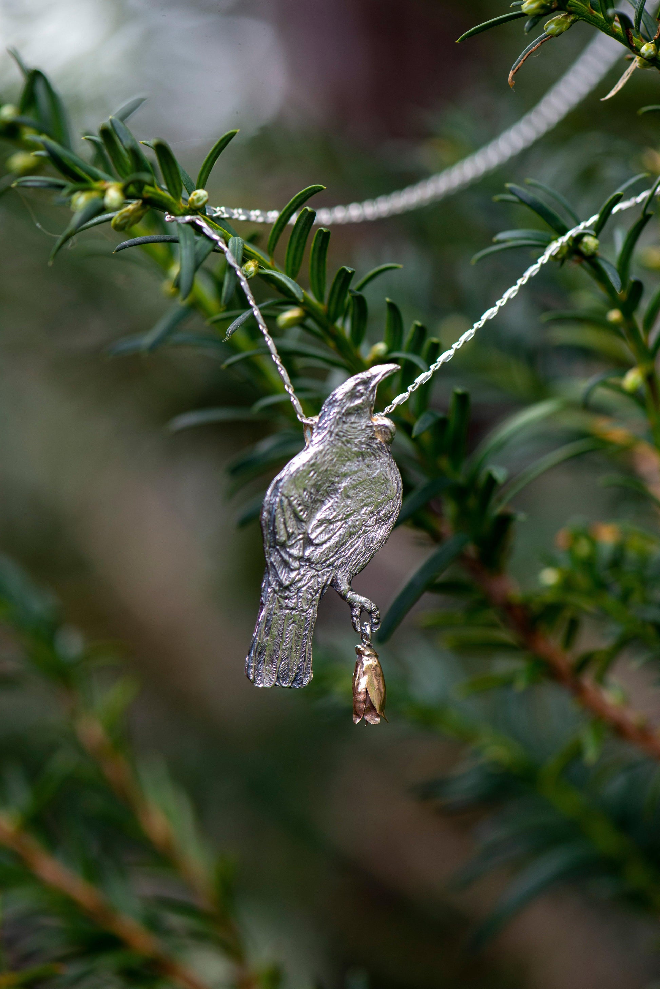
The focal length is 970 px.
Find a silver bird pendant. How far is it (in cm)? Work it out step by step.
Location: (325, 527)
Edge pixels: (272, 684), (379, 364)
Span in pixels = √((379 - 272)² + (684 - 364)²) = 337 px
Physical span ≈ 4.6 cm
Depth = focal length × physical span / span in pixels = 970 × 4.6 / 337 = 13.2 cm
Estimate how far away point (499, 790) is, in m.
0.19
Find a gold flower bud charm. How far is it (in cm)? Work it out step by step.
Location: (368, 685)
Edge pixels: (367, 636), (369, 724)
Span in pixels = √((369 - 367)² + (724 - 636)²) = 88 px
Physical span ≈ 1.2 cm
Depth = focal length × physical span / span in pixels = 970 × 1.2 / 88 = 13.2 cm
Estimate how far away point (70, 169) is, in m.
0.12
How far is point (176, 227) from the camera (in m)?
0.12
